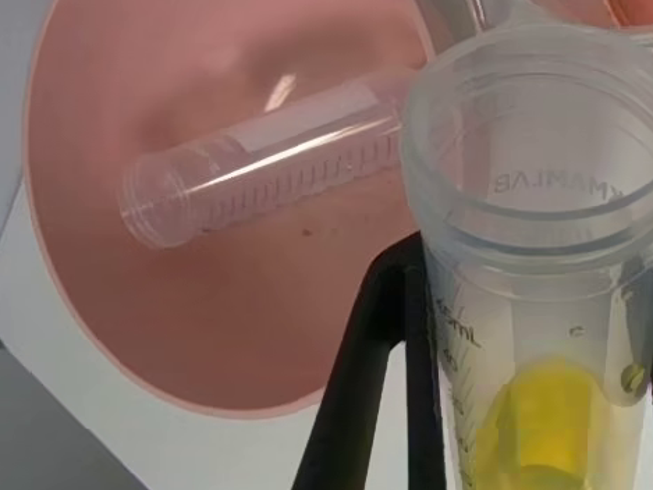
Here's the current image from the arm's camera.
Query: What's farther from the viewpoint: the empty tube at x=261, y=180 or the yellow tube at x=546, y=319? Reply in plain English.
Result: The empty tube is the farther one.
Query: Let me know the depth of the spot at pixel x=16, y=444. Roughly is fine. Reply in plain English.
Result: It's roughly 22 in from the lens.
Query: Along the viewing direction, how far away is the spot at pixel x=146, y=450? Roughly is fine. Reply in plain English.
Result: It's roughly 16 in from the lens.
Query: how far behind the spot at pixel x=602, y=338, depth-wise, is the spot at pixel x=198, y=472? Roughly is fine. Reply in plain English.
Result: About 11 in further away.
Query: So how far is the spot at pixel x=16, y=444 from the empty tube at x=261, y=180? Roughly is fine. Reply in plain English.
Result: approx 13 in
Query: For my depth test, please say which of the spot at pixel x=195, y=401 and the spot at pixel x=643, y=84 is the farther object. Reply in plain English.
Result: That would be the spot at pixel x=195, y=401.
